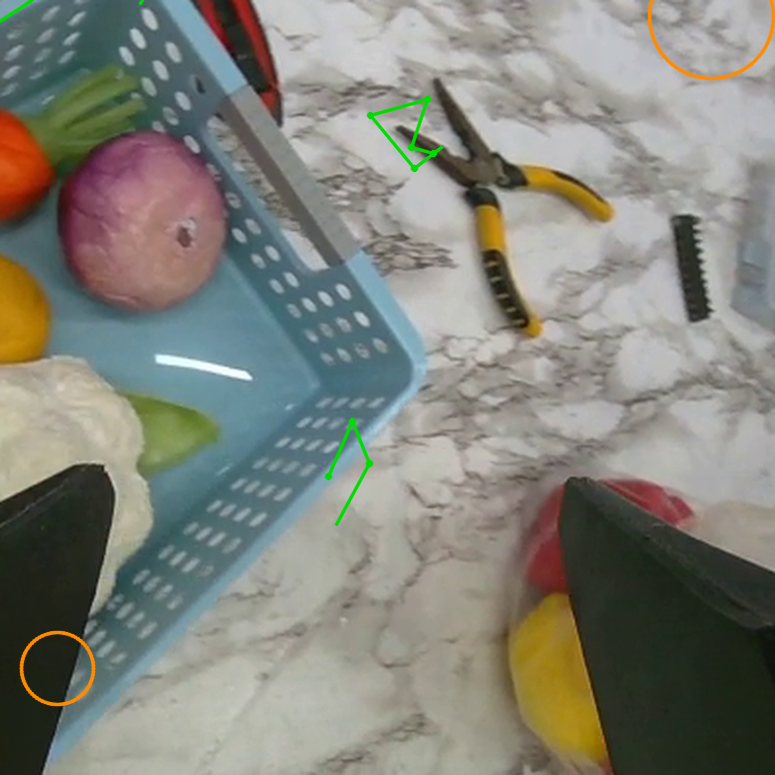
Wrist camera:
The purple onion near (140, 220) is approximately 0.068 meters in width.
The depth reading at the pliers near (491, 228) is 0.454 meters.
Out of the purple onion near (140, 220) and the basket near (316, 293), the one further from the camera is the basket.
